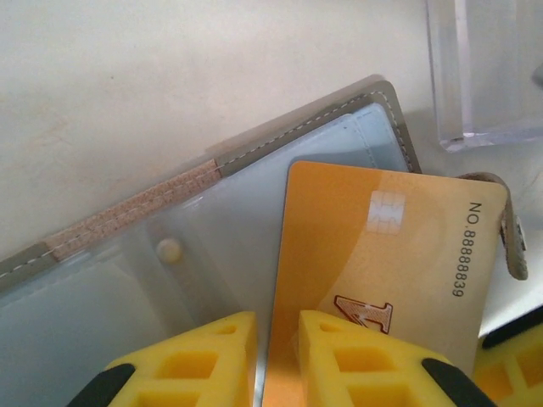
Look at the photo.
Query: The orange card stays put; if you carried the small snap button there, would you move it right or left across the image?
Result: Right.
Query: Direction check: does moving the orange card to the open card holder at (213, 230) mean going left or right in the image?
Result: Left.
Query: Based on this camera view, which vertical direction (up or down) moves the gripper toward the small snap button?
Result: Up.
